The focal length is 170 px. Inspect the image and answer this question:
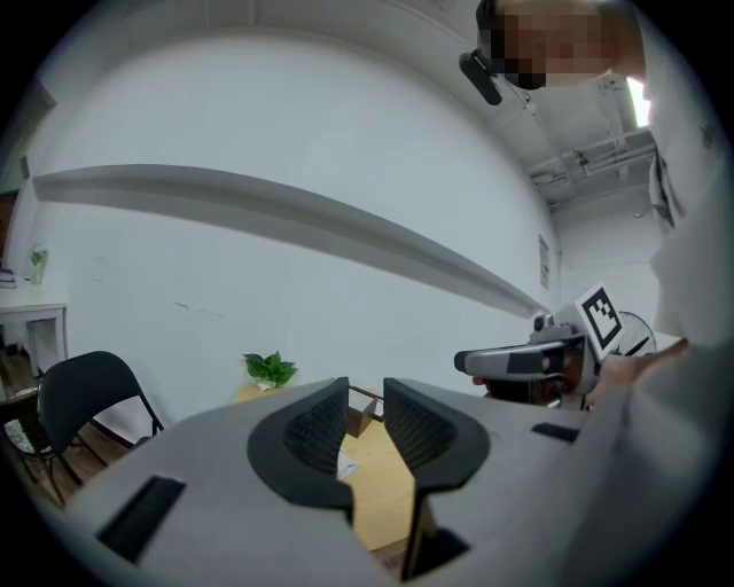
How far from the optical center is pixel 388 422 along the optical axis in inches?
3.94

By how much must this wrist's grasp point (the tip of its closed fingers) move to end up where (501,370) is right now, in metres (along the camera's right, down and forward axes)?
(0.116, 0.019, 0.018)

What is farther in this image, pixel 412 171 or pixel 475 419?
pixel 412 171

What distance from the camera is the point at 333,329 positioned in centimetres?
73.5

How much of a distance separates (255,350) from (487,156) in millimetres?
2044

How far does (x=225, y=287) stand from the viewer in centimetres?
57.7

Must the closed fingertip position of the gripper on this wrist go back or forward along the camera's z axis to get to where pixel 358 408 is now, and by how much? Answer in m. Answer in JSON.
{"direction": "forward", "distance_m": 0.367}

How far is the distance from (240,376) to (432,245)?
105.1cm

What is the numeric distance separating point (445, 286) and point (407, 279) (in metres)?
0.28

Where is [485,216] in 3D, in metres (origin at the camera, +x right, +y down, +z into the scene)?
(0.764, -0.499, 0.937)

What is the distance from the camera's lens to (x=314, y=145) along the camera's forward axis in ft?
1.79

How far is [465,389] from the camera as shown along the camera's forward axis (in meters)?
1.07

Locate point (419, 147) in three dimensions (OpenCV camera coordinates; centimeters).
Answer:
(27.8, -78.4, 74.6)

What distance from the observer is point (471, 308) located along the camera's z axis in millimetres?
1073

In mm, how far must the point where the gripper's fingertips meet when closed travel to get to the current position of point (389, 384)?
12

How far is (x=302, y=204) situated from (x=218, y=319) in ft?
1.89

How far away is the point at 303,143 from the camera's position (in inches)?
20.85

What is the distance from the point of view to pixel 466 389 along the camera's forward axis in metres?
1.07

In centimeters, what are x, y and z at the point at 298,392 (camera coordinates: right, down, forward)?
(-3.9, 5.7, 8.7)

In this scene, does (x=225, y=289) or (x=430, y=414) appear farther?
(x=225, y=289)

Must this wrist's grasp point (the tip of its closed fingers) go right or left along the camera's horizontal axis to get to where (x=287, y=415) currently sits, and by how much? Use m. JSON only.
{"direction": "left", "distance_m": 0.043}

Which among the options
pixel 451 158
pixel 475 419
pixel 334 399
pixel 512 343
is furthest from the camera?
pixel 512 343

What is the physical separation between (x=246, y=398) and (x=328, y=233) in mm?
735

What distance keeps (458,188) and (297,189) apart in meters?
0.86

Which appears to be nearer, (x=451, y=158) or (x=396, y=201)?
(x=396, y=201)

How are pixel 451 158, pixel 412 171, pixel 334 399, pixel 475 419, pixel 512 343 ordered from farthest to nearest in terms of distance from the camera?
pixel 512 343
pixel 451 158
pixel 412 171
pixel 334 399
pixel 475 419

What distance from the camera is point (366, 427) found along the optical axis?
19.88 inches
